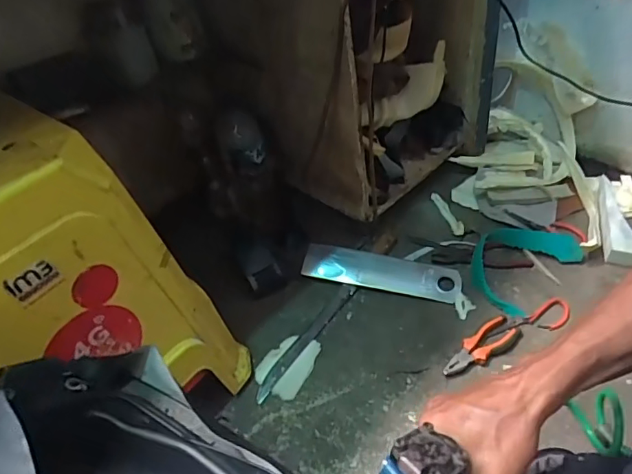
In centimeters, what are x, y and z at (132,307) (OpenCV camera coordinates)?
(-22.4, 8.6, 62.2)

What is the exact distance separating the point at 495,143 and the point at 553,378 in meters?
0.999

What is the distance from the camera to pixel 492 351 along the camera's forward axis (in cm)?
81.3

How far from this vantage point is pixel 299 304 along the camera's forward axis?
0.931 metres

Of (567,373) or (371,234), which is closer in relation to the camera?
(567,373)

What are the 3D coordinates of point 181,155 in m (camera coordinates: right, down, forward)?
(-0.263, -0.161, 0.992)

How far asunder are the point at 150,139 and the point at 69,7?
0.247 metres

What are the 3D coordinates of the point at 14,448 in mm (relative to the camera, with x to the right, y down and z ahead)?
(-222, 157, 381)

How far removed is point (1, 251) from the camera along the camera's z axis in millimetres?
497

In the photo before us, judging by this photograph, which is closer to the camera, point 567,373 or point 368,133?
point 567,373

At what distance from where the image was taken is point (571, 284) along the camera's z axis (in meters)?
0.903

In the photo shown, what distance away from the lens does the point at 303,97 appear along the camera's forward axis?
2.857 feet

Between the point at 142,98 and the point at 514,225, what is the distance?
2.522 ft

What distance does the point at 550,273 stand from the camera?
92.3cm

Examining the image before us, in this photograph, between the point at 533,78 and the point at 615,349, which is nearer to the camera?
the point at 615,349

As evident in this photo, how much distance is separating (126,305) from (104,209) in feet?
0.421

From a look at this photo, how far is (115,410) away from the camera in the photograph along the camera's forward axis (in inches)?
20.23

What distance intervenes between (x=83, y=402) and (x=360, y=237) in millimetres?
633

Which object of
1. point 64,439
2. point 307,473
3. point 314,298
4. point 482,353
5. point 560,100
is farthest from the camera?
point 560,100

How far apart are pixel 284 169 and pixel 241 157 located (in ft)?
0.371

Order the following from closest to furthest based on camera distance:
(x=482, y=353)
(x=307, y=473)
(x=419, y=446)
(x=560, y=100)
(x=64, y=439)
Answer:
(x=419, y=446)
(x=64, y=439)
(x=307, y=473)
(x=482, y=353)
(x=560, y=100)

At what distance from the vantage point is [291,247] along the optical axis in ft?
3.441

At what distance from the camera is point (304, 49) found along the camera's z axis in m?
0.763
